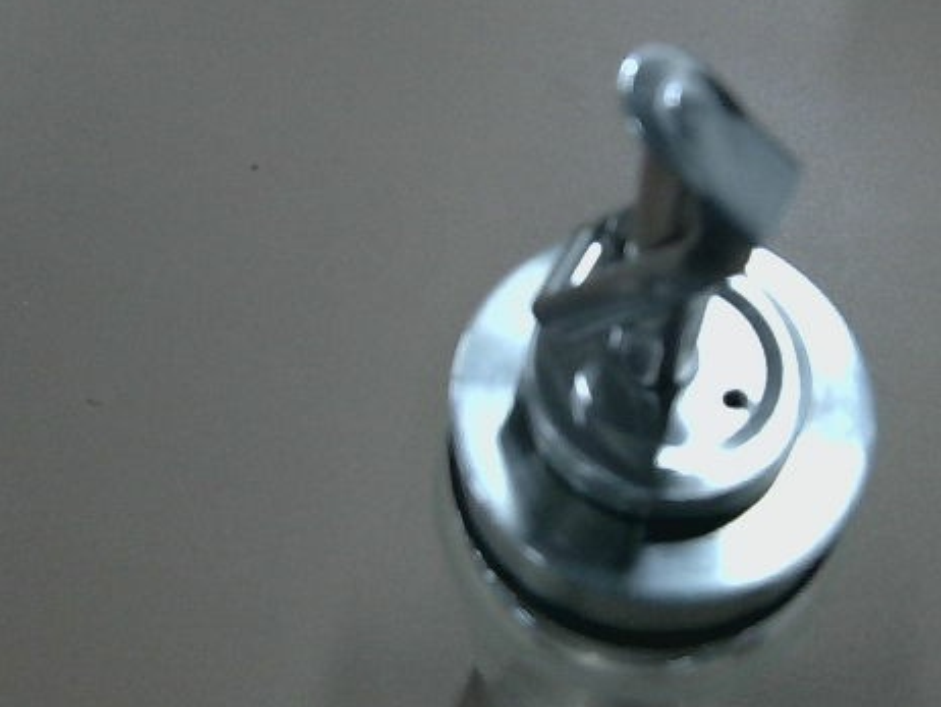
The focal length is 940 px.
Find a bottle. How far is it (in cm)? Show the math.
Pixel: (662, 412)
Opposite edges: (468, 329), (831, 543)
Size in pixels = √((831 − 468)² + (543 − 329)²) = 421 px
Physical size ≈ 5.0 cm
Distance from the camera = focal length × physical size / size in pixels = 940 × 5.0 / 421 = 11.2 cm
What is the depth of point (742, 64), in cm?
35.4
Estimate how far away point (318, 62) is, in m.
0.347
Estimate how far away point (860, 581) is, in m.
0.268
